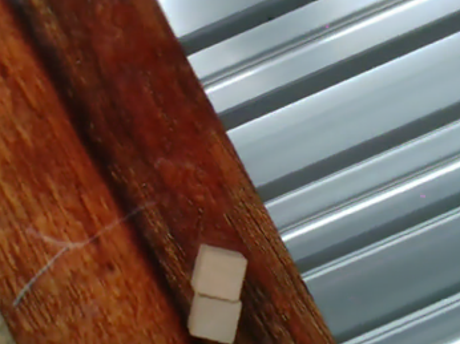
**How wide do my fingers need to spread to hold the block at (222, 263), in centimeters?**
2.2

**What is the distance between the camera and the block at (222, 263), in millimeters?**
266

